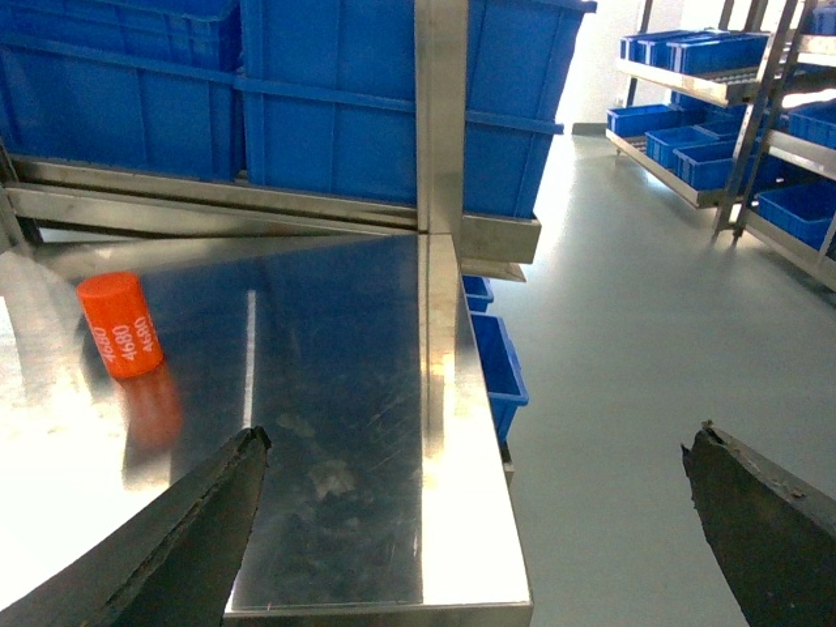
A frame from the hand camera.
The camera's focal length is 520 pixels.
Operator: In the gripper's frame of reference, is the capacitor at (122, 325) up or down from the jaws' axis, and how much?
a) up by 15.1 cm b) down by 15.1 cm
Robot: b)
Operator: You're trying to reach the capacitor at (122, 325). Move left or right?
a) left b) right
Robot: a)
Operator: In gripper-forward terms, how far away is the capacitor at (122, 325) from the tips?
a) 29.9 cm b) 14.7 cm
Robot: a)
